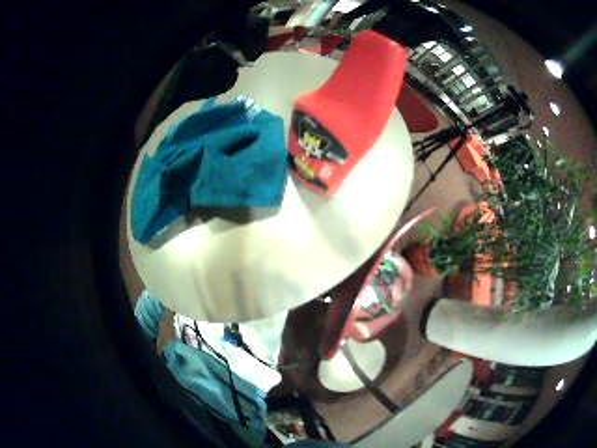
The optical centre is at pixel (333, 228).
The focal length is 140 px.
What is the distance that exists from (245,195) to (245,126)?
13.3cm

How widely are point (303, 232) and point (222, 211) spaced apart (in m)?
0.136

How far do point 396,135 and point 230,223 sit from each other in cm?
45.5

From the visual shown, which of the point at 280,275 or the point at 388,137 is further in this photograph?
the point at 388,137

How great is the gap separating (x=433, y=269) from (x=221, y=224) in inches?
46.35

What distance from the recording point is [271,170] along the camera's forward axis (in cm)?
18.9

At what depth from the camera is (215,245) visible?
0.173 m

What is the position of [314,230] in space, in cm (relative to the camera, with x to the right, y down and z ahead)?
(-3.1, 0.2, 22.3)

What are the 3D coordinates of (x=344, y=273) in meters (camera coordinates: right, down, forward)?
(0.017, 0.071, 0.220)

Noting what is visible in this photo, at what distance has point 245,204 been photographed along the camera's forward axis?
16.6 centimetres

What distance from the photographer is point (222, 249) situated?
0.176 m

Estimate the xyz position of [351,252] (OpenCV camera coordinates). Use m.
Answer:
(0.029, 0.040, 0.231)

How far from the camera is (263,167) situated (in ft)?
0.611

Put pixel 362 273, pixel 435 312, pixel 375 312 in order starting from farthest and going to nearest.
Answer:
1. pixel 435 312
2. pixel 375 312
3. pixel 362 273

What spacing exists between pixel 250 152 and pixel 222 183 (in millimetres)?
73

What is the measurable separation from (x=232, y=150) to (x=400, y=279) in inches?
29.84

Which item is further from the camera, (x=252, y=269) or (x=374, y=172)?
(x=374, y=172)

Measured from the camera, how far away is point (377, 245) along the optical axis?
24.6 centimetres

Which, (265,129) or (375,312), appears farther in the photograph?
(375,312)

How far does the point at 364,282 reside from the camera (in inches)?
8.44

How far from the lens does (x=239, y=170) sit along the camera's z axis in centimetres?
16.6

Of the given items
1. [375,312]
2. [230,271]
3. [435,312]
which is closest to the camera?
[230,271]

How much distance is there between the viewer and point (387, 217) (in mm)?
263
